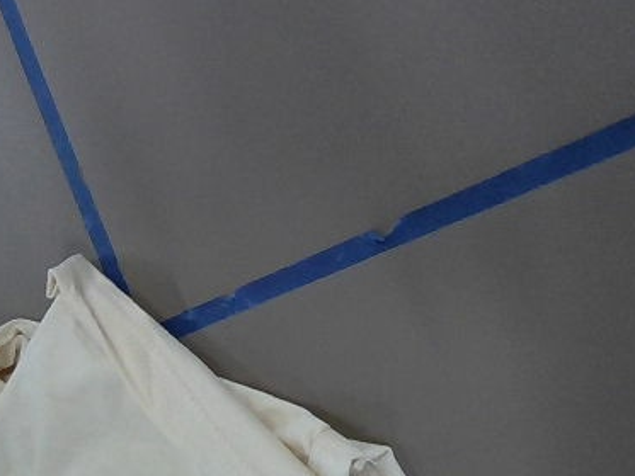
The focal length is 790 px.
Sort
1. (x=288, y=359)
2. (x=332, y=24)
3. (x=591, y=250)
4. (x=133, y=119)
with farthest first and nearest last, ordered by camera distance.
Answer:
(x=133, y=119), (x=288, y=359), (x=332, y=24), (x=591, y=250)

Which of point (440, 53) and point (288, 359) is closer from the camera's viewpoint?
point (440, 53)

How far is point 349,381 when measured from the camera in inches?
12.33

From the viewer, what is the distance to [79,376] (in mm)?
359

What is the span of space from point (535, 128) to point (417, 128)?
4.1 cm

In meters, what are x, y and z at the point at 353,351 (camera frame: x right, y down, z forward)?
(0.014, 0.045, 0.311)

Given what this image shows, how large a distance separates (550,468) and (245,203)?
0.15m

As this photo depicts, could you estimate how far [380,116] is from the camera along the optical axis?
29.7 cm

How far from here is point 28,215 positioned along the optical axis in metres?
0.38

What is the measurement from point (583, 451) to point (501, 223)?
84 mm

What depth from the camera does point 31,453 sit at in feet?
1.24

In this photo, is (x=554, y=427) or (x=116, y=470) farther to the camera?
(x=116, y=470)

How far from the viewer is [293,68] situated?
311 mm

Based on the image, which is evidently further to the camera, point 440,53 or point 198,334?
point 198,334

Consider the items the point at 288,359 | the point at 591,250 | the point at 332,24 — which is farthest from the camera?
the point at 288,359

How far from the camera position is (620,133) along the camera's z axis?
0.26 m

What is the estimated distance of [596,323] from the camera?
27.4 cm

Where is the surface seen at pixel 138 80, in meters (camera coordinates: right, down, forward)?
(-0.079, -0.070, 0.344)

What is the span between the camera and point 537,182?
0.905ft

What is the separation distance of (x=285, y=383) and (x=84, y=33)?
0.18 m

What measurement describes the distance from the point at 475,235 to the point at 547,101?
0.05 m

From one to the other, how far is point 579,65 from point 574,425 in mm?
122

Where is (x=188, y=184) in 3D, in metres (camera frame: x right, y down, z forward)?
(-0.056, -0.023, 0.336)
